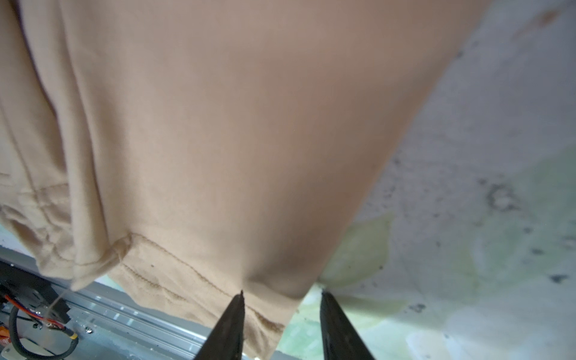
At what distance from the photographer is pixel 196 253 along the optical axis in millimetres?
102

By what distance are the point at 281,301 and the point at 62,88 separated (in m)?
0.12

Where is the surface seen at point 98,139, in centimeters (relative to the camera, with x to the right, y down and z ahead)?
(-7.5, -1.9, 8.2)

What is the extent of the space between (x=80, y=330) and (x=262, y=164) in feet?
1.17

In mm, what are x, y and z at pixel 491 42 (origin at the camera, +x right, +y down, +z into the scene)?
(43, -28, 41)

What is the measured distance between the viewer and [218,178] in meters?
0.08

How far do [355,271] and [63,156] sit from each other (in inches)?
5.54

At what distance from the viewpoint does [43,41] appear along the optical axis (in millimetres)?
68

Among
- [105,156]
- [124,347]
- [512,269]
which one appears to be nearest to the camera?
[512,269]

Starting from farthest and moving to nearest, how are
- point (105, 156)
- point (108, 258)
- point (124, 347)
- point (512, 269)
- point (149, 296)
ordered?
point (124, 347) → point (149, 296) → point (108, 258) → point (105, 156) → point (512, 269)

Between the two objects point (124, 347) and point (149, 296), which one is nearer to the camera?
point (149, 296)

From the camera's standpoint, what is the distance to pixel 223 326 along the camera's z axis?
0.232 ft

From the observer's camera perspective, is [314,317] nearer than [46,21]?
No

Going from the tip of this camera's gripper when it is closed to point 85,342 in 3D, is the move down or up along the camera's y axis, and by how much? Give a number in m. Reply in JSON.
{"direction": "down", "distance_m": 0.142}

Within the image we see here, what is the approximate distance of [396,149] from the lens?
0.06 metres

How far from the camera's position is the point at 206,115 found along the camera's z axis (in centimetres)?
6.5

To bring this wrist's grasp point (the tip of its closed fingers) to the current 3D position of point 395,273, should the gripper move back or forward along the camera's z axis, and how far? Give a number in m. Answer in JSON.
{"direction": "back", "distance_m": 0.017}

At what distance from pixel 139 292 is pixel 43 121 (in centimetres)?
10.9

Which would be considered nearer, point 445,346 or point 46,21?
point 46,21

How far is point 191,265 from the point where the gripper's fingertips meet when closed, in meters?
0.05

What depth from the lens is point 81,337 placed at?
10.58 inches

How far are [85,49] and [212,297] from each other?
115 mm

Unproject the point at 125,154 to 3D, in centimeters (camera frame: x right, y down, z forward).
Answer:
(-6.5, -1.4, 8.3)

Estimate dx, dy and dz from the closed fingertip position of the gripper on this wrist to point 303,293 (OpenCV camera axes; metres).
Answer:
(0.011, -0.004, 0.002)

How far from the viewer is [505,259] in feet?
0.20

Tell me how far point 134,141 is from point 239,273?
0.07 meters

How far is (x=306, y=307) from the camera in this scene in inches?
4.02
